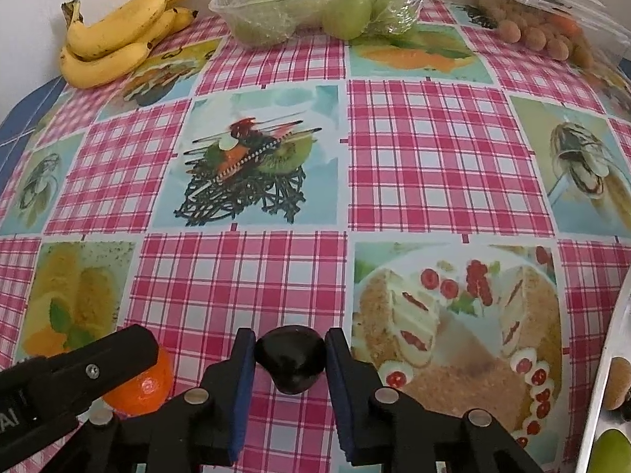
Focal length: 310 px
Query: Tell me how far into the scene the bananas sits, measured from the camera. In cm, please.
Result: 25
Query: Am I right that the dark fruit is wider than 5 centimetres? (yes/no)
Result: no
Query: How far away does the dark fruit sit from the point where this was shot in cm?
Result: 11
